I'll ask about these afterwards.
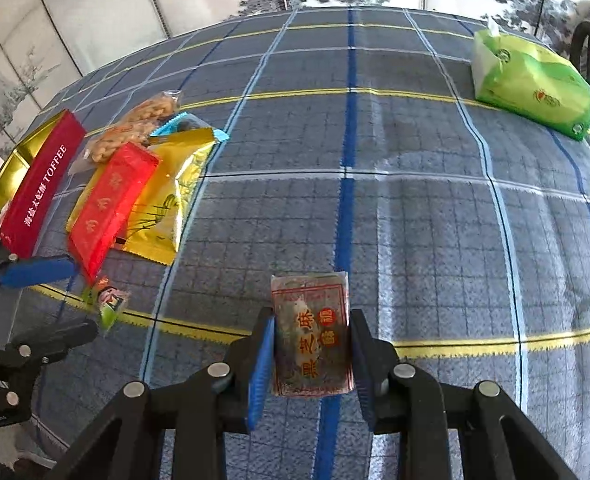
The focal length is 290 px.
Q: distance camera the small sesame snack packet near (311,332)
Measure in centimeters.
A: 11.0
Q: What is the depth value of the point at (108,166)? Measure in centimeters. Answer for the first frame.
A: 19.2
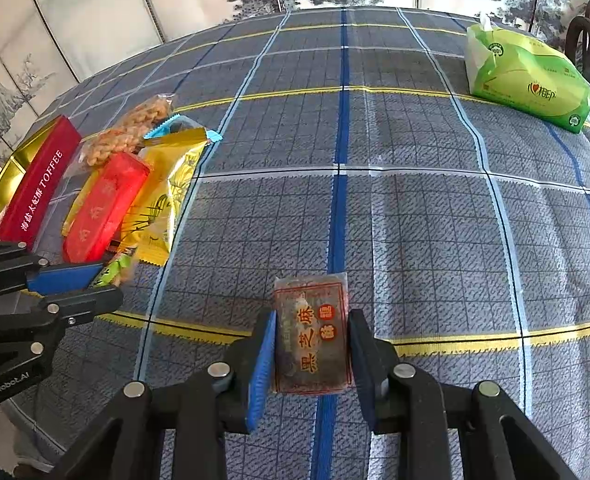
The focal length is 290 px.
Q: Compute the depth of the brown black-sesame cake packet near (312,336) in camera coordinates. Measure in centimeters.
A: 10.9
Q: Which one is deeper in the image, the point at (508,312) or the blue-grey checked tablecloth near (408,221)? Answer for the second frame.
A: blue-grey checked tablecloth near (408,221)
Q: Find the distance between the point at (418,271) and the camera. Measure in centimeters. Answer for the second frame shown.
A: 13.7
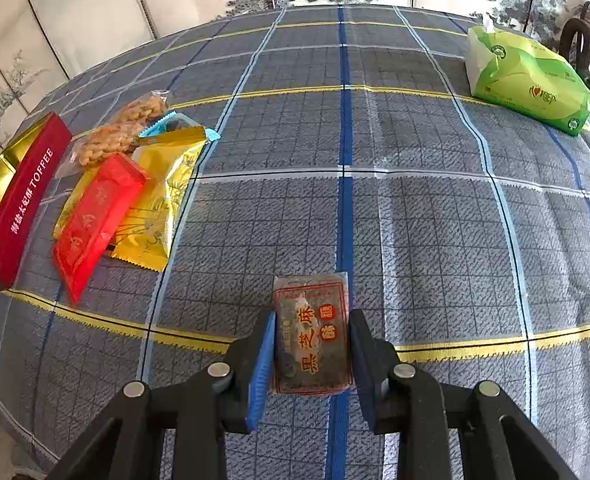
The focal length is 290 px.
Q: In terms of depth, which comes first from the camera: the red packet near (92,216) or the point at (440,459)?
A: point at (440,459)
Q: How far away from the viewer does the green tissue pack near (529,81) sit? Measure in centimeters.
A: 16.1
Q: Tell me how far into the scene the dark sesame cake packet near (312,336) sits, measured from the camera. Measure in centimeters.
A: 10.8
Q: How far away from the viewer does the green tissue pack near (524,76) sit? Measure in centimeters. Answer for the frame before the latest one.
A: 16.1
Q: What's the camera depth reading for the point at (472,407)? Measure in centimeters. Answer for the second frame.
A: 5.9
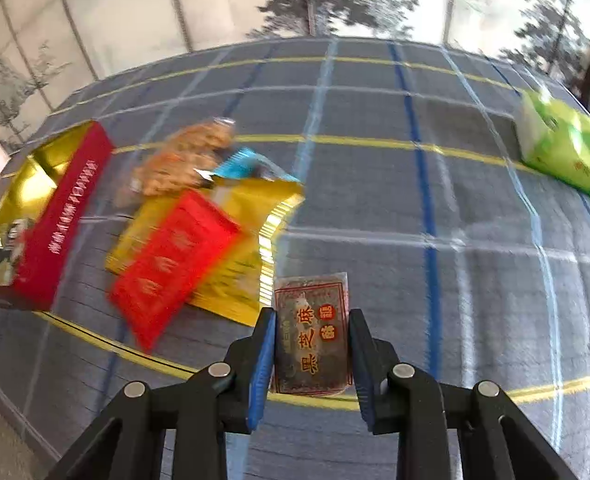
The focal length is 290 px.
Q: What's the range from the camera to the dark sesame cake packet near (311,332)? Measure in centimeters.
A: 10.9
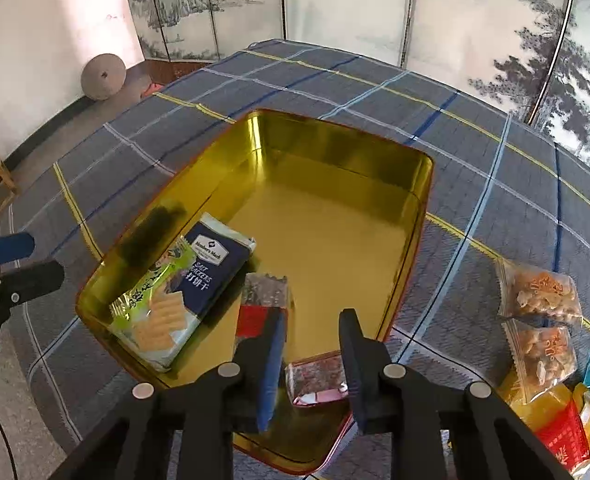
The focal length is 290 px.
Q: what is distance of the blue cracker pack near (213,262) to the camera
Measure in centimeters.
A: 19.2
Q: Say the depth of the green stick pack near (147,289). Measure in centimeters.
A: 16.5
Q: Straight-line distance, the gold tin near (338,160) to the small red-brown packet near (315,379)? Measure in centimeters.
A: 19.9
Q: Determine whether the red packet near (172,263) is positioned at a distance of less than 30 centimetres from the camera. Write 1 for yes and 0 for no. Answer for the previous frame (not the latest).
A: 1
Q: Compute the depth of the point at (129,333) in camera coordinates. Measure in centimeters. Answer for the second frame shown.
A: 14.8
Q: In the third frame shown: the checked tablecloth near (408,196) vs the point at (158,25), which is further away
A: point at (158,25)
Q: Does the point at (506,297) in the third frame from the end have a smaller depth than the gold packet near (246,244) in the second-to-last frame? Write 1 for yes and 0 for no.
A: 1
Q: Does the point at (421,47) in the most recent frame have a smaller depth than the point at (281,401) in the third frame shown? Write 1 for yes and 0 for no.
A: 0
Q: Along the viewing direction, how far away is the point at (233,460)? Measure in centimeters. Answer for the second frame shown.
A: 10.4
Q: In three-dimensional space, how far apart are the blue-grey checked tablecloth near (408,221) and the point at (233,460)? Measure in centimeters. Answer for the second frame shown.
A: 15.7
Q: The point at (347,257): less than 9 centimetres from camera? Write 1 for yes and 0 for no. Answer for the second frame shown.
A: 0
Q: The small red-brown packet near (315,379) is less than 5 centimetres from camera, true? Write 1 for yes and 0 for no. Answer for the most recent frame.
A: 0
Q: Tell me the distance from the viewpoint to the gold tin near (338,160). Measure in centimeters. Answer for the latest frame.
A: 25.8
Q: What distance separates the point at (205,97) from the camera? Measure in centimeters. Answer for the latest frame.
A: 38.8
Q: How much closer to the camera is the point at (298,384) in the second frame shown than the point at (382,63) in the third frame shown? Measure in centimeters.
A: 14.7
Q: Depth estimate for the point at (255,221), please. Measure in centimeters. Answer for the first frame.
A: 17.6
